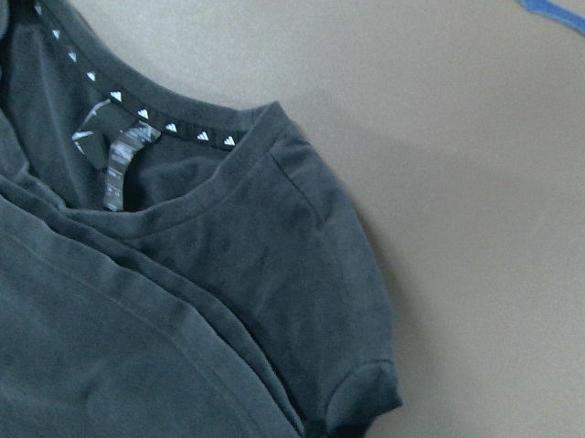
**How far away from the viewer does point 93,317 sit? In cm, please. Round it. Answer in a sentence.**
From the viewpoint of this photo, point 93,317 is 24 cm away.

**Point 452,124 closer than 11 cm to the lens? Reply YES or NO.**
NO

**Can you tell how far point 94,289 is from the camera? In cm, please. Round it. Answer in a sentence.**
The estimated depth of point 94,289 from the camera is 24 cm.

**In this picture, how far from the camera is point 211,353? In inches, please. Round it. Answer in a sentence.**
Along the camera's viewing axis, point 211,353 is 9 in out.

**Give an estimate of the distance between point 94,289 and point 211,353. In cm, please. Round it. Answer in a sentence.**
Point 211,353 lies at a distance from point 94,289 of about 8 cm.

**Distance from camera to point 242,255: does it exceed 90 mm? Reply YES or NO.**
YES

